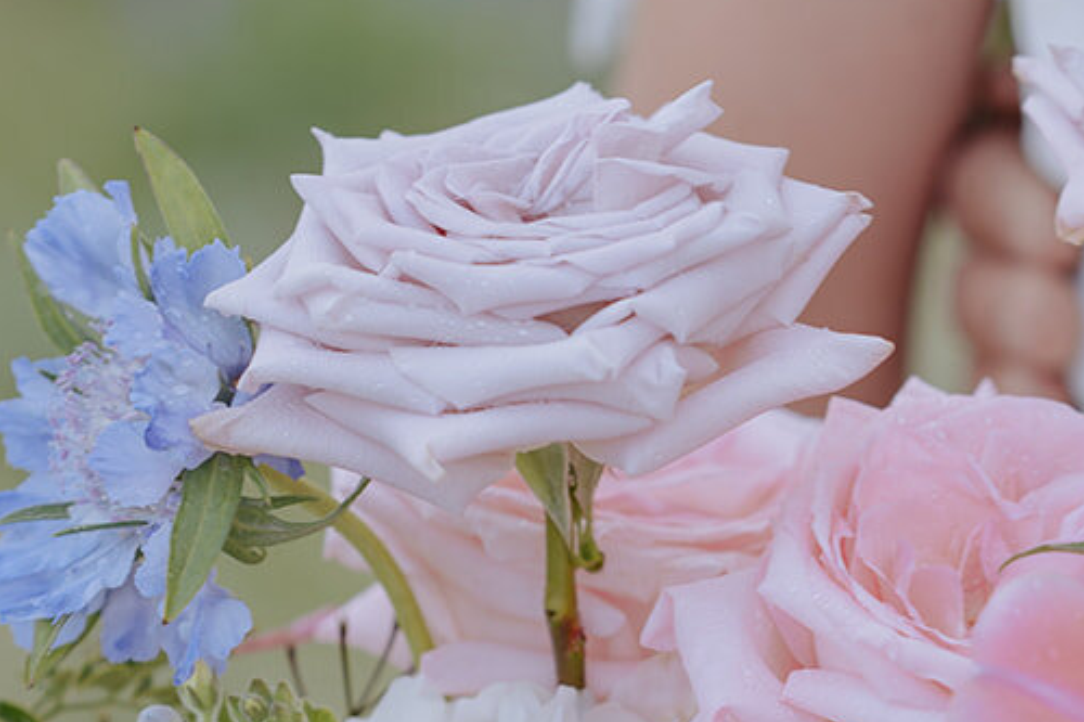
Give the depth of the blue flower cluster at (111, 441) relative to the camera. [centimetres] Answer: roughly 52.2 centimetres
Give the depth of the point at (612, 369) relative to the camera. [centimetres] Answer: roughly 49.3 centimetres
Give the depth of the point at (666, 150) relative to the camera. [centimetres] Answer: roughly 52.2 centimetres
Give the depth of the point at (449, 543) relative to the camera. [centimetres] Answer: roughly 56.4 centimetres
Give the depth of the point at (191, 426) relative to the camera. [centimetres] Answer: roughly 51.5 centimetres
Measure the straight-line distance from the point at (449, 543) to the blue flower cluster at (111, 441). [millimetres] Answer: roughly 61 millimetres
